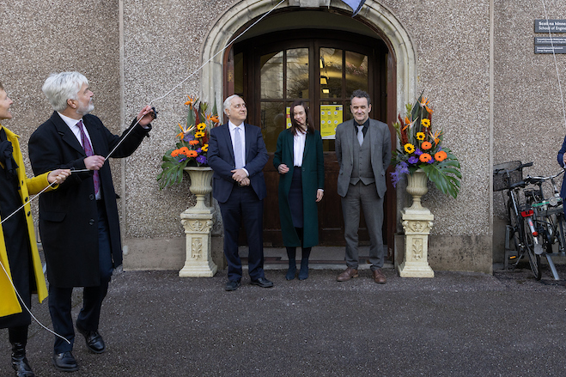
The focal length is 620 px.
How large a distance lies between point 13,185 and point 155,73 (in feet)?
10.7

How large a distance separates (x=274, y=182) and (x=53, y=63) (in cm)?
307

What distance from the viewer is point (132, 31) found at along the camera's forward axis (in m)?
6.88

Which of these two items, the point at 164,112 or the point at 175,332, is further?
the point at 164,112

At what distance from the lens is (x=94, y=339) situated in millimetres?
4578

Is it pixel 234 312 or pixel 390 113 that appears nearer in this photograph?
pixel 234 312

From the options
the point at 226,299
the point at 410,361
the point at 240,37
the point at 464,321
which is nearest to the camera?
the point at 410,361

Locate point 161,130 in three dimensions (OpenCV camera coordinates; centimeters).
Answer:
(-130, -65, 695)

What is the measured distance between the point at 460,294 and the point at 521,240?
142 cm

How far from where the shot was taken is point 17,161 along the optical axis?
396 centimetres

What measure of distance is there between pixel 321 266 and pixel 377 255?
865mm

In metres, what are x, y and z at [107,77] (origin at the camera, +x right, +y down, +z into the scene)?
(-2.13, -1.38, 7.93)

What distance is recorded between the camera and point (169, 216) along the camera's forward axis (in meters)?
7.01

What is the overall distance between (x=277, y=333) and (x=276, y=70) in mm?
4414

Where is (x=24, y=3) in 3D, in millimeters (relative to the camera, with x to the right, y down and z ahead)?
(-3130, -2279, 7959)

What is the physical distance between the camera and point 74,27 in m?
7.90

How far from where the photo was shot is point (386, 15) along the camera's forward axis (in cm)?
662

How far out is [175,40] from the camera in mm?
6863

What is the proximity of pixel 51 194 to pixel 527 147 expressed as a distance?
568 centimetres

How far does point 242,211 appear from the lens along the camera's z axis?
6.27 m

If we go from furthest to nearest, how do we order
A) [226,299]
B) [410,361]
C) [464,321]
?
[226,299] > [464,321] > [410,361]

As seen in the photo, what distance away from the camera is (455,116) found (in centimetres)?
660

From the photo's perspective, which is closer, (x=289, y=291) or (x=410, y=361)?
(x=410, y=361)
